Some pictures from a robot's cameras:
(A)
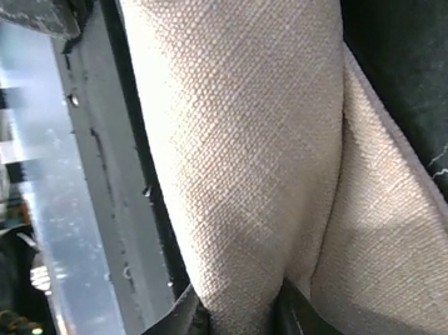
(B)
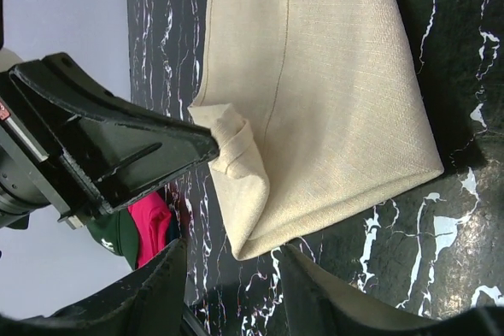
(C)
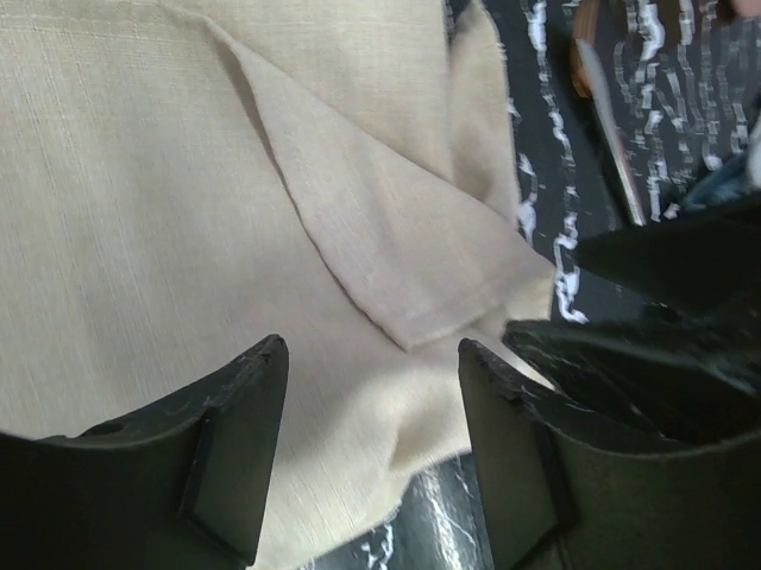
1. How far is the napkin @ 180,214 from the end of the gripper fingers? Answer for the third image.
It's 9.1 cm.
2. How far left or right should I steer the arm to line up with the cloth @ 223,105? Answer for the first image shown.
Close to 0.4 cm left.
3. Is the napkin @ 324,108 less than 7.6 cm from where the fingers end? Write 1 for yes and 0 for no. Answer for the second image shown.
0
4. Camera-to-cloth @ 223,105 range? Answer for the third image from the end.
Close to 10.4 cm.
